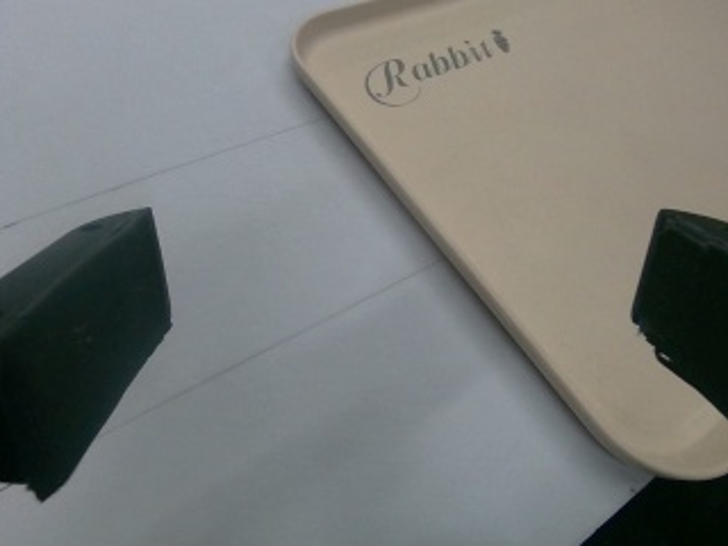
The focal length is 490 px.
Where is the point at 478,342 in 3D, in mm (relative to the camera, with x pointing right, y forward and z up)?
(43, 183, -26)

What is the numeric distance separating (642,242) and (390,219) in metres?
0.113

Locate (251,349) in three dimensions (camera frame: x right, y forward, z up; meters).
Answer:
(-0.038, 0.169, -0.026)

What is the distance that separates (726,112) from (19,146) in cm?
34.6

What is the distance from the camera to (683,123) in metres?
0.258

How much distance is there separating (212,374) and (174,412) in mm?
17

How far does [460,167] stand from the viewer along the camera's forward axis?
22.3cm

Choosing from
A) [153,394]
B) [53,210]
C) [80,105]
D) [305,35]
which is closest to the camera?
[153,394]

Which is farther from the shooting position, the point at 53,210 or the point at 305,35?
the point at 305,35

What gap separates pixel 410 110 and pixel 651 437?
0.556ft

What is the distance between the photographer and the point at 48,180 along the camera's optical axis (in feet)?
0.621

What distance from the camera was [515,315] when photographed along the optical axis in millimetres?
180

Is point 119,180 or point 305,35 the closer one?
point 119,180

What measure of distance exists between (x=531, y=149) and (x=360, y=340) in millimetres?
130

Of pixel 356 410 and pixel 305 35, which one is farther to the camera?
pixel 305 35

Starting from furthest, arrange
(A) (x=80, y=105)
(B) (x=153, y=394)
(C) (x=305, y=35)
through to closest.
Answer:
(C) (x=305, y=35) → (A) (x=80, y=105) → (B) (x=153, y=394)

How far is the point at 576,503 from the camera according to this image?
16.0 centimetres

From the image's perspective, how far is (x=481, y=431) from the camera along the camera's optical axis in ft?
0.547

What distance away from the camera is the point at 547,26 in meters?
0.283

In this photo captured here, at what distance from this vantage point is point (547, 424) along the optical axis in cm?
17.2

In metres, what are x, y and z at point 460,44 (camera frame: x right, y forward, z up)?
(0.052, 0.263, 0.123)

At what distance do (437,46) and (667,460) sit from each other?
21.6cm

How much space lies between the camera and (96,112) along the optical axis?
210 millimetres
